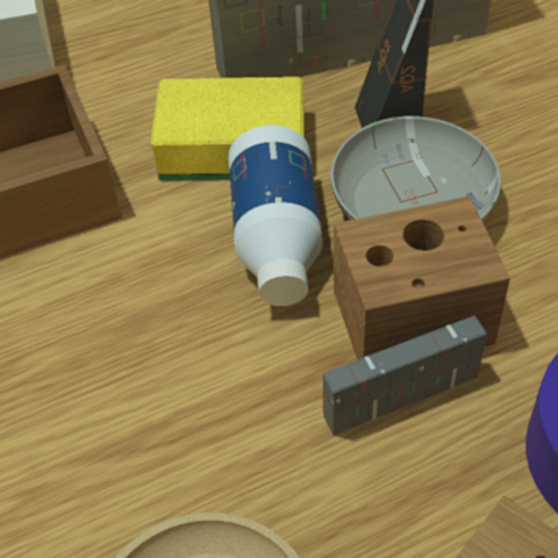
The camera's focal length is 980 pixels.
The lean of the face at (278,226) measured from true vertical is 57°.
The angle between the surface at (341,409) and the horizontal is 90°.
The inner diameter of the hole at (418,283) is 8 millimeters.
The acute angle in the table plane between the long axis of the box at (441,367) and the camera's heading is 71°.
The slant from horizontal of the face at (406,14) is 74°.
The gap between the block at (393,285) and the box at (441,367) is 6 millimeters.
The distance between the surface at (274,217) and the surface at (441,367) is 136 millimeters.
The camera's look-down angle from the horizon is 52°.
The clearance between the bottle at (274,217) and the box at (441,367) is 70 millimeters.
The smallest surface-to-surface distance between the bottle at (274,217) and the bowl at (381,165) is 11 millimeters.
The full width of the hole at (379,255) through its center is 16 millimeters.
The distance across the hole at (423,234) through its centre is 25 millimeters.
